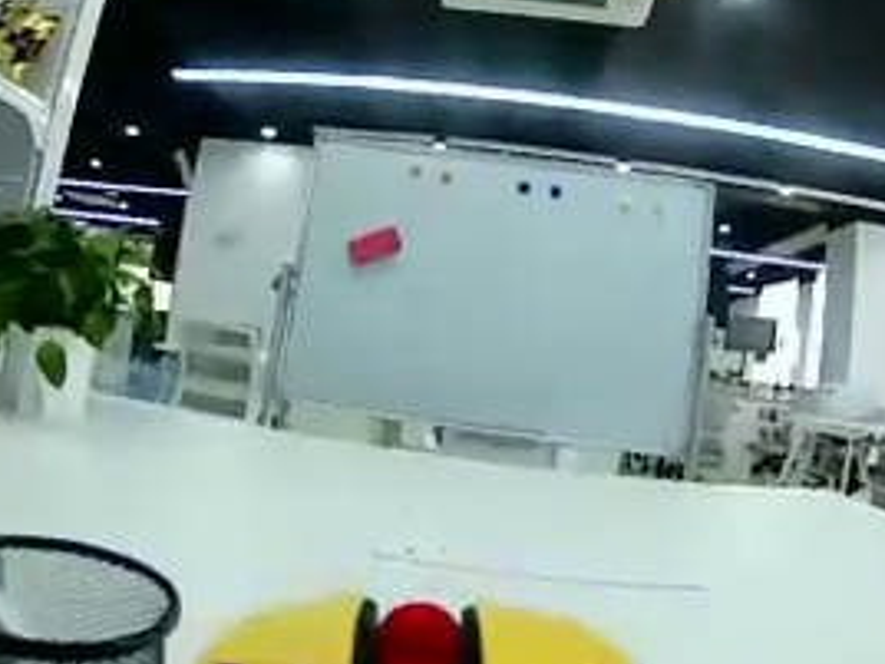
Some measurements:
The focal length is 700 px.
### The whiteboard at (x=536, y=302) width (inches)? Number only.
23

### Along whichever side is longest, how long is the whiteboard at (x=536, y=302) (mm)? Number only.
867

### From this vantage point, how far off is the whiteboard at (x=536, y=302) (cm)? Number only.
144

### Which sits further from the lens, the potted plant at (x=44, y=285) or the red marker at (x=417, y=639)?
potted plant

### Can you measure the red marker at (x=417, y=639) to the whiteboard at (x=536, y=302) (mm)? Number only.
1361

